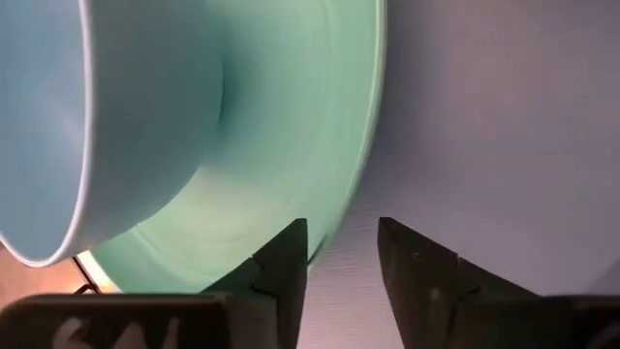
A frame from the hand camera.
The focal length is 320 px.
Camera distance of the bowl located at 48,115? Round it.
6 inches

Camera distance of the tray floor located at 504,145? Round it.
4 inches

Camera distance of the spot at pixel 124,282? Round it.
7 inches

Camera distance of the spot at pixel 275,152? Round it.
6 inches

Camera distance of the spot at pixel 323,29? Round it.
5 inches

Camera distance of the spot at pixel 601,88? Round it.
3 inches

